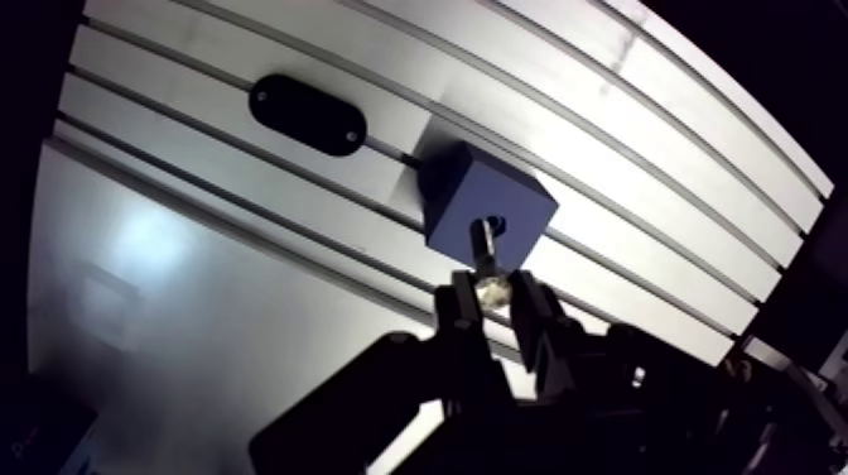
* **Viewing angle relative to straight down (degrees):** 21 deg
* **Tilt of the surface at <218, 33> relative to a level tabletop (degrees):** 0 deg
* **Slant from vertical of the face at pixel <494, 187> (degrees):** 87 deg
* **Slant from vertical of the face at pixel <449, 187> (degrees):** 5 deg
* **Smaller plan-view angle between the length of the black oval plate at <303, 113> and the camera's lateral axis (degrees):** 27 deg
